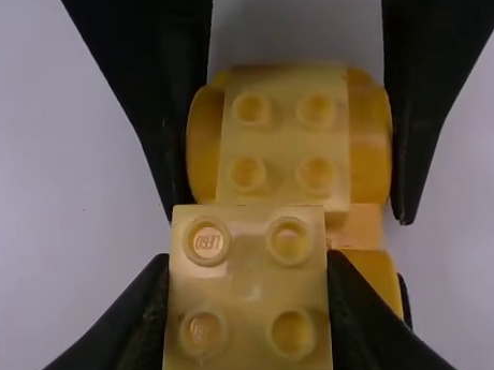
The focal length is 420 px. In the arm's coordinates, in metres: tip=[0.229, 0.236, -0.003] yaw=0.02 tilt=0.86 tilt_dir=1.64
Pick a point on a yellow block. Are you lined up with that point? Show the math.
Yellow block: at (247, 306)
Spot straight below the gripper: (250, 277)
Gap right in the picture: about 0.001 m
Gap up in the picture: about -0.006 m
Picture right, in the arm's axes = (cos(yaw), sin(yaw)) = (cos(0.02), sin(0.02)) = (1.000, 0.020)
Picture up, in the arm's axes = (-sin(yaw), cos(yaw)) = (-0.020, 1.000)
Move = gap right * picture right + gap up * picture up = 0.001 * (1.000, 0.020) + (-0.006) * (-0.020, 1.000) = (0.001, -0.006) m
Target = tip + move = (0.229, 0.236) + (0.001, -0.006) = (0.230, 0.230) m
Length of the move = sqrt(0.001^2 + (-0.006)^2) = 0.006 m
Lined up (within 0.02 m)? 0.006 < 0.02, so yes
